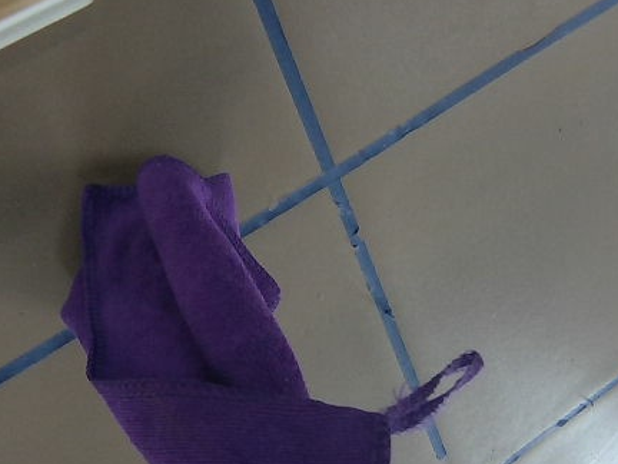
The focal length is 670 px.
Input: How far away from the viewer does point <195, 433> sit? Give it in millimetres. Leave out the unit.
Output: 238
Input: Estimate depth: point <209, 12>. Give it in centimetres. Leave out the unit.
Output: 36.6
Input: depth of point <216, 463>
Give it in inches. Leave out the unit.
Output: 9.0
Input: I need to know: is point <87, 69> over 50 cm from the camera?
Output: no
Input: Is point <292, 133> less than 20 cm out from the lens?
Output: no
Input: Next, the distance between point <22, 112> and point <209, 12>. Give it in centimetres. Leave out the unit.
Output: 11.1
